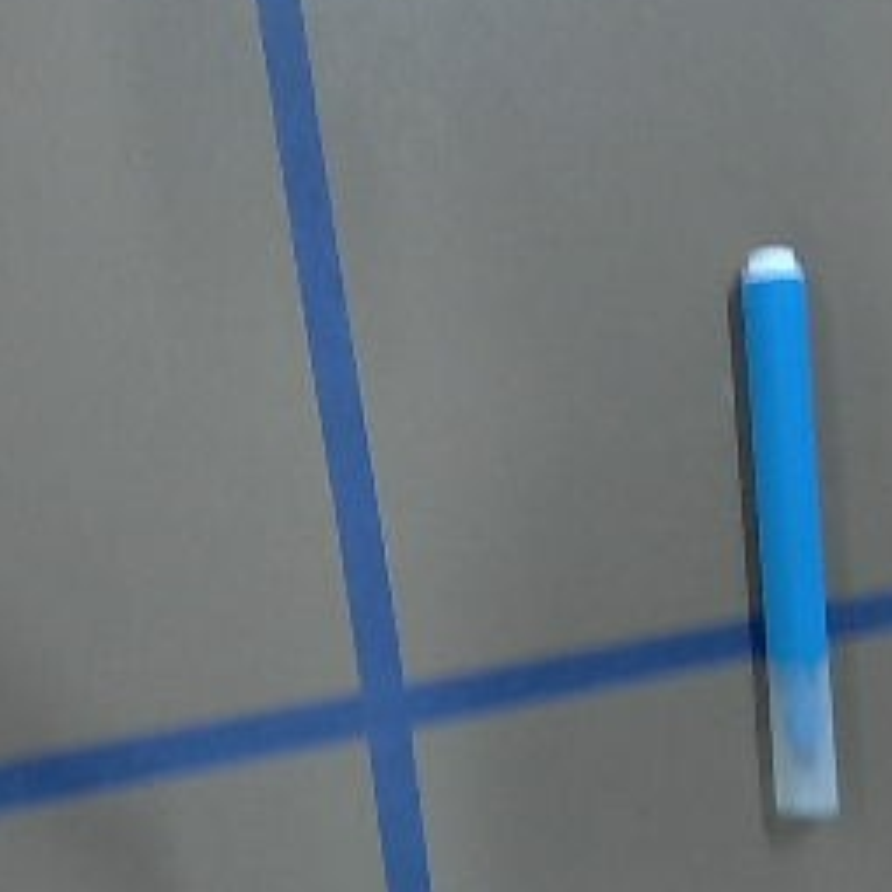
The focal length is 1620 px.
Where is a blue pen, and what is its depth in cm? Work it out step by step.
Position in the image: (774, 292)
Opposite edges: (771, 246), (806, 815)
Apparent size = √((806 - 771)² + (815 - 246)²) = 570 px
Actual size ≈ 14.1 cm
Depth = focal length × actual size / apparent size = 1620 × 14.1 / 570 = 40.1 cm
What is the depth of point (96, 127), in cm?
35.4
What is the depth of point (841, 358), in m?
0.418
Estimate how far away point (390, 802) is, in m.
0.367
